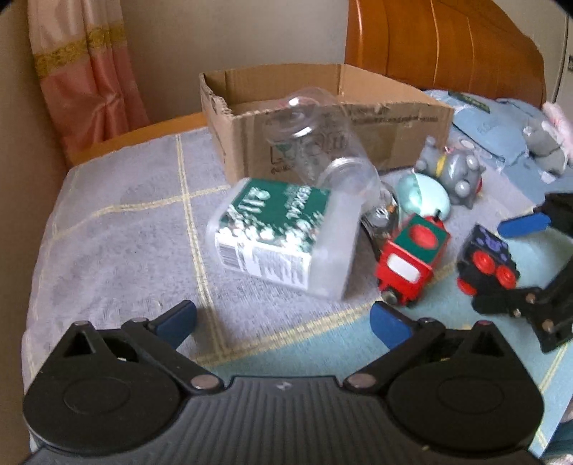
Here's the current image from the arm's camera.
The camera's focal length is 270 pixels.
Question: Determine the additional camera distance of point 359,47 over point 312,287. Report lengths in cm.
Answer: 50.2 centimeters behind.

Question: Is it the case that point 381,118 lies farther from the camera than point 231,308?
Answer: Yes

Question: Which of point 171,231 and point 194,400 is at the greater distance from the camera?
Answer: Point 171,231 is more distant.

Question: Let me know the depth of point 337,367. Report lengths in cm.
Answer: Depth: 12.8 centimeters.

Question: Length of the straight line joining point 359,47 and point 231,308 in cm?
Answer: Straight line: 85.5 centimeters.

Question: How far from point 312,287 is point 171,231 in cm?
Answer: The distance is about 11.8 centimeters.

